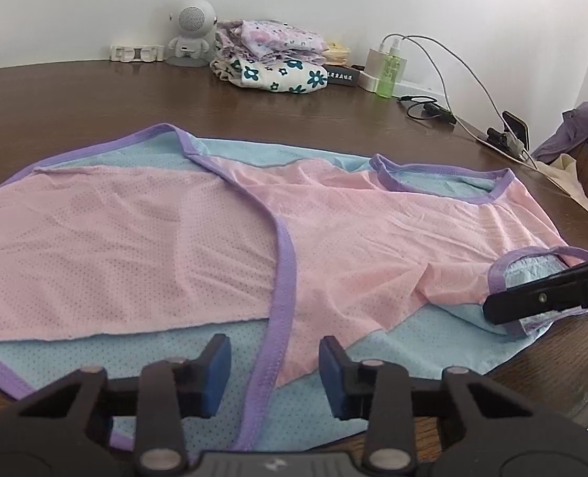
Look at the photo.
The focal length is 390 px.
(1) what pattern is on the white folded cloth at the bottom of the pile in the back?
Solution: dark teal flowers
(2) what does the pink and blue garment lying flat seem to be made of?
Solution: it seems to be made of soft, thin fabric.
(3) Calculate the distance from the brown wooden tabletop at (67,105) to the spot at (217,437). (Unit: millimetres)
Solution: Straight-line distance, the brown wooden tabletop at (67,105) to the spot at (217,437): 434 mm.
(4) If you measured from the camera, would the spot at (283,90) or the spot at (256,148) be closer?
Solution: Out of the spot at (283,90) and the spot at (256,148), closest to the camera is the spot at (256,148).
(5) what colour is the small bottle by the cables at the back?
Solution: the bottle is light green.
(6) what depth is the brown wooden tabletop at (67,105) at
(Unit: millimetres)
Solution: The estimated depth of the brown wooden tabletop at (67,105) from the camera is 400 mm.
